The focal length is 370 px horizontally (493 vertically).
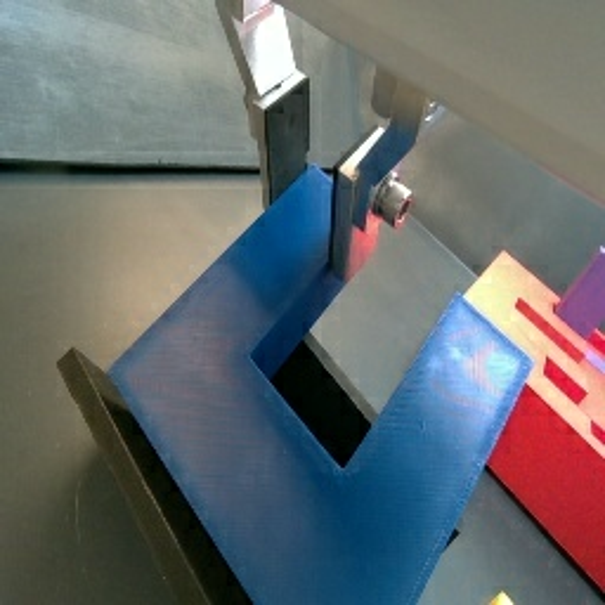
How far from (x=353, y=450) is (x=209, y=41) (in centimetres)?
32.1

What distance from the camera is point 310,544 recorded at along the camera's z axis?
0.440ft

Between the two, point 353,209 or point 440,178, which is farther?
point 440,178

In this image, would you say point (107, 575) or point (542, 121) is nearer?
point (542, 121)

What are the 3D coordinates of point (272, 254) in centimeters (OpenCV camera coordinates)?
(-1.2, -1.8, 18.9)

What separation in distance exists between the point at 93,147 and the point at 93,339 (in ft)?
0.43

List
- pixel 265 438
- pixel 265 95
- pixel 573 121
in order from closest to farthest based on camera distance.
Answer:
pixel 573 121 → pixel 265 438 → pixel 265 95

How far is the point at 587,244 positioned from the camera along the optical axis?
44.5cm

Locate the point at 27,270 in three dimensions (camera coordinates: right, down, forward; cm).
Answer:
(-13.4, -1.2, 18.2)

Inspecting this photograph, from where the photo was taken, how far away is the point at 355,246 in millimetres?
181

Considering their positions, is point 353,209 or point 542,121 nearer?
point 542,121

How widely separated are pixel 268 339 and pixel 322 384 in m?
0.03

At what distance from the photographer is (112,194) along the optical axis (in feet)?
0.83

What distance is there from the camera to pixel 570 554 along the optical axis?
0.728ft

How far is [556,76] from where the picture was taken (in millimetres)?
72

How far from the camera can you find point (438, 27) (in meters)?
0.08

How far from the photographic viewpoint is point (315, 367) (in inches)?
6.17

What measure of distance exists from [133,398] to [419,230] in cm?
45.4

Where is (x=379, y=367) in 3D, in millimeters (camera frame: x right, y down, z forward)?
(60, 35, 266)

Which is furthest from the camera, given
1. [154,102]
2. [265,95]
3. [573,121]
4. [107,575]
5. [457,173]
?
[457,173]

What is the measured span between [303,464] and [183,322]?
7.4 cm

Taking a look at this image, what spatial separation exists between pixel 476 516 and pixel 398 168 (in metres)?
0.42

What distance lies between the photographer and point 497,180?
0.49 metres
